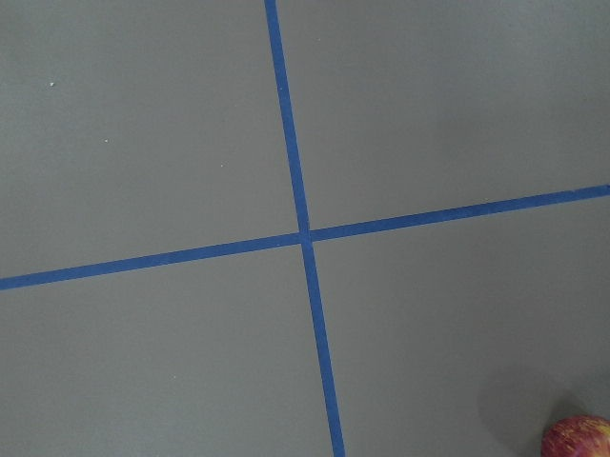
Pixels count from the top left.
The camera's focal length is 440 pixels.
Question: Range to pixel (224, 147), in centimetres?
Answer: 38.8 centimetres

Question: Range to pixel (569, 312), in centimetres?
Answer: 38.0 centimetres

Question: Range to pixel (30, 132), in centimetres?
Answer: 39.1 centimetres

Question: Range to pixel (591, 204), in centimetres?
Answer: 38.2 centimetres

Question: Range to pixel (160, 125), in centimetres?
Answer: 38.9 centimetres

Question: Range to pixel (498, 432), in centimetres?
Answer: 37.8 centimetres

